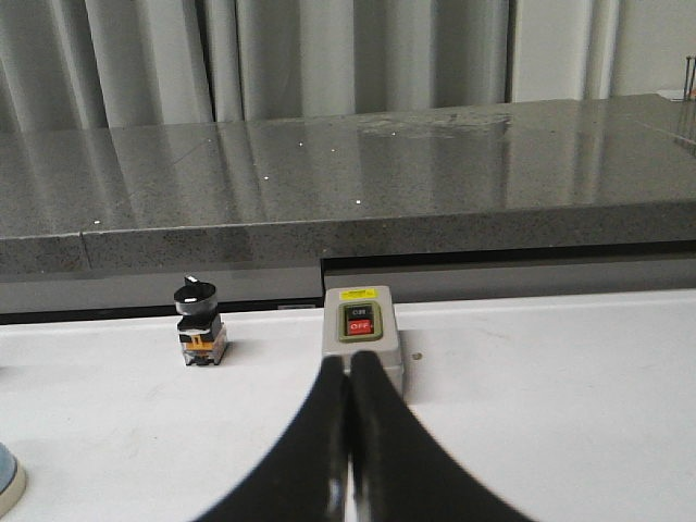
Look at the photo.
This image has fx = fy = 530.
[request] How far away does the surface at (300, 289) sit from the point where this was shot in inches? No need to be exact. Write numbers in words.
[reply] twenty-two inches
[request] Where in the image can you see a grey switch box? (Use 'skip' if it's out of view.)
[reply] (364, 332)
